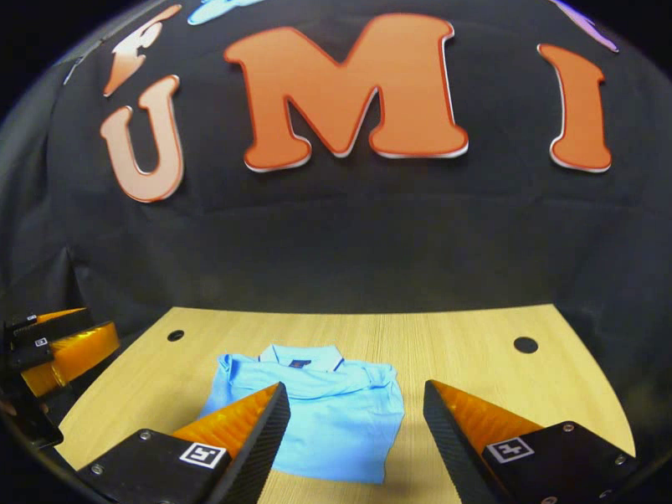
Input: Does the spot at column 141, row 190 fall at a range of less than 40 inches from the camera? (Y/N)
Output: Y
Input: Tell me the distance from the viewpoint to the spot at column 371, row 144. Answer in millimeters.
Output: About 365 millimeters
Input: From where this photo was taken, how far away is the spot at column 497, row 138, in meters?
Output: About 0.317 meters
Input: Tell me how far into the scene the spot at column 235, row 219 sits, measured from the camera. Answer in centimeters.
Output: About 48.4 centimeters
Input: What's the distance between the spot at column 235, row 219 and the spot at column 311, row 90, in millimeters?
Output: About 296 millimeters
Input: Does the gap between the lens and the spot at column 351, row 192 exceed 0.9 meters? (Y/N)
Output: N
